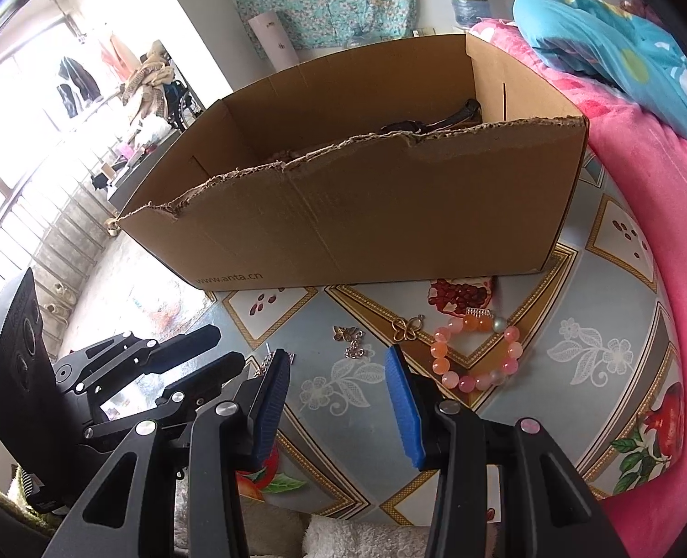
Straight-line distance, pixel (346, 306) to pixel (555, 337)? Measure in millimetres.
142 millimetres
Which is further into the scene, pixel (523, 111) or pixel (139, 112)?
Pixel (139, 112)
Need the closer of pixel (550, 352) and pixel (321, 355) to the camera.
Pixel (550, 352)
